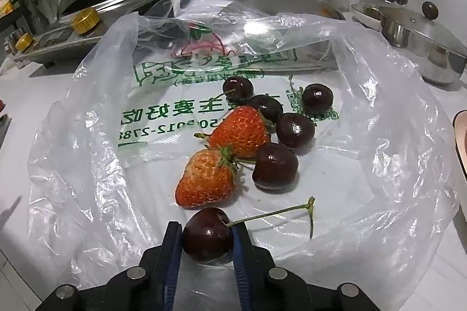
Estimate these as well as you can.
the dark cherry at column 276, row 164 grasp width: 1 in
depth of the plastic bag at column 112, row 148: 6 in
